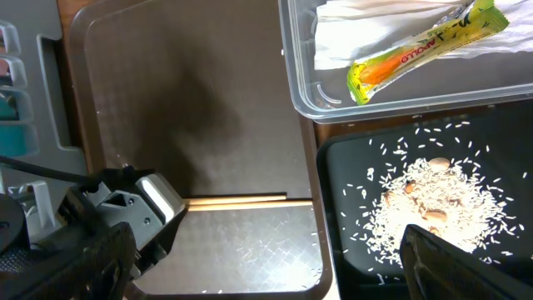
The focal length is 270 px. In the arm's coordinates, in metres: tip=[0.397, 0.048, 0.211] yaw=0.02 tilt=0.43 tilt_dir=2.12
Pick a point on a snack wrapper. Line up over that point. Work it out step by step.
Snack wrapper: at (480, 22)
Going straight down, the gripper lands at: (308, 170)
Error right in the image ≈ 0.144 m
Error up in the image ≈ 0.135 m
Image right, in the arm's axes = (cos(yaw), sin(yaw)) = (cos(0.02), sin(0.02)) = (1.000, 0.020)
Image up, in the arm's axes = (-sin(yaw), cos(yaw)) = (-0.020, 1.000)
Move = error right × image right + error up × image up = 0.144 × (1.000, 0.020) + 0.135 × (-0.020, 1.000) = (0.141, 0.138) m
Goal = tip + move = (0.397, 0.048) + (0.141, 0.138) = (0.538, 0.186) m
Length of the move = √(0.141² + 0.138²) = 0.197 m
Lined up to begin with (within 0.02 m)? 0.197 ≥ 0.02, so no
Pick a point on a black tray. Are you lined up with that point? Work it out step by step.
Black tray: at (500, 129)
Going straight down, the gripper lands at: (308, 170)
Error right in the image ≈ 0.182 m
Error up in the image ≈ 0.045 m
Image right, in the arm's axes = (cos(yaw), sin(yaw)) = (cos(0.02), sin(0.02)) = (1.000, 0.020)
Image up, in the arm's axes = (-sin(yaw), cos(yaw)) = (-0.020, 1.000)
Move = error right × image right + error up × image up = 0.182 × (1.000, 0.020) + 0.045 × (-0.020, 1.000) = (0.181, 0.049) m
Goal = tip + move = (0.397, 0.048) + (0.181, 0.049) = (0.578, 0.097) m
Length of the move = √(0.181² + 0.049²) = 0.188 m
Lined up (within 0.02 m)? 0.188 ≥ 0.02, so no
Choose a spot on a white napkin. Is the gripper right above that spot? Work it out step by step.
White napkin: at (361, 25)
Going straight down, the gripper lands at: (308, 170)
Error right in the image ≈ 0.051 m
Error up in the image ≈ 0.143 m
Image right, in the arm's axes = (cos(yaw), sin(yaw)) = (cos(0.02), sin(0.02)) = (1.000, 0.020)
Image up, in the arm's axes = (-sin(yaw), cos(yaw)) = (-0.020, 1.000)
Move = error right × image right + error up × image up = 0.051 × (1.000, 0.020) + 0.143 × (-0.020, 1.000) = (0.048, 0.144) m
Goal = tip + move = (0.397, 0.048) + (0.048, 0.144) = (0.445, 0.192) m
Length of the move = √(0.048² + 0.144²) = 0.152 m
Lined up (within 0.02 m)? 0.152 ≥ 0.02, so no
